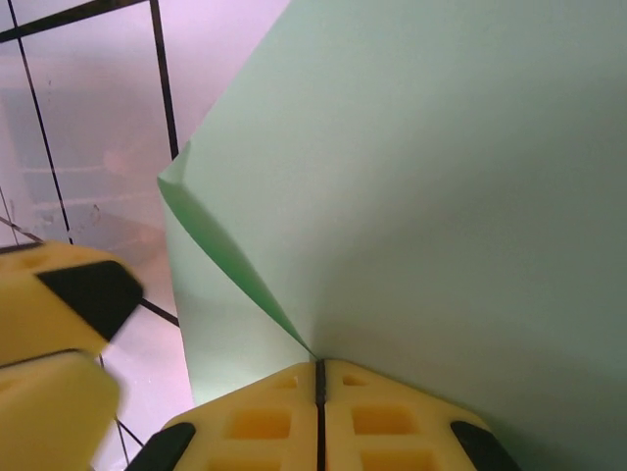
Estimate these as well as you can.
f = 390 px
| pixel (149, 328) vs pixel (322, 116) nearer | pixel (322, 116) |
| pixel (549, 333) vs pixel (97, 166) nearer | pixel (549, 333) |
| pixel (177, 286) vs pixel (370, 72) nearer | pixel (370, 72) |
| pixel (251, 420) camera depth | 0.071 meters |
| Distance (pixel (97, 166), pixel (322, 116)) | 0.107 meters |
